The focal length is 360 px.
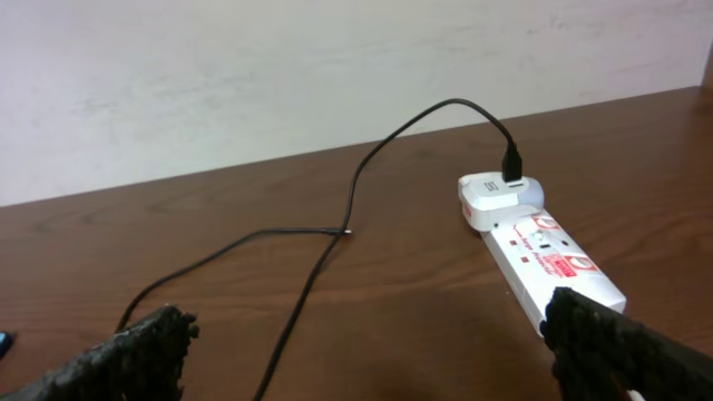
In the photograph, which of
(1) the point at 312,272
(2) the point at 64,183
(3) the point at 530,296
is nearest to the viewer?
(3) the point at 530,296

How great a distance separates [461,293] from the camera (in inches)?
12.12

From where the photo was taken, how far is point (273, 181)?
550 millimetres

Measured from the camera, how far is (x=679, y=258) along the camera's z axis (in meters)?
0.30

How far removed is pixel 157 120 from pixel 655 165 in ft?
2.27

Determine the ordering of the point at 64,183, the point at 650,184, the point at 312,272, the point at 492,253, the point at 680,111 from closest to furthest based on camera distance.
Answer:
the point at 492,253, the point at 312,272, the point at 650,184, the point at 680,111, the point at 64,183

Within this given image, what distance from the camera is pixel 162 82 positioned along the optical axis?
1.797 ft

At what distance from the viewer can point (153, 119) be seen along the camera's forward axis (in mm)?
578

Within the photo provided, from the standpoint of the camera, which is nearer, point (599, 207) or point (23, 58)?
point (599, 207)

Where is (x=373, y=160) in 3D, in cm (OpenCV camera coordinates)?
(3.1, -5.8, 55.1)

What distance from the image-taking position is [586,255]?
0.954ft

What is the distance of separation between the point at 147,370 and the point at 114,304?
1.204ft

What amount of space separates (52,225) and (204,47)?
14.36 inches

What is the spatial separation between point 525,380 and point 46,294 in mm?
497

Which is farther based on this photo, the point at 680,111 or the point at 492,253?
the point at 680,111

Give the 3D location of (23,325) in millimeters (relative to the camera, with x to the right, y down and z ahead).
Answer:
(-340, 131, 371)

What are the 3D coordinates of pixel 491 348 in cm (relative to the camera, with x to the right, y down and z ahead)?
(10.1, 10.8, 26.1)

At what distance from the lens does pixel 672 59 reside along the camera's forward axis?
1.816 feet

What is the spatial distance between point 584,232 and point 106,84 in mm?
666

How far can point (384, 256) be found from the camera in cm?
36.5

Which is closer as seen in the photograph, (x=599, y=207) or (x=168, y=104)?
(x=599, y=207)

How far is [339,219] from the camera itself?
0.43 meters

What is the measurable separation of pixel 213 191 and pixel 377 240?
11.88 inches
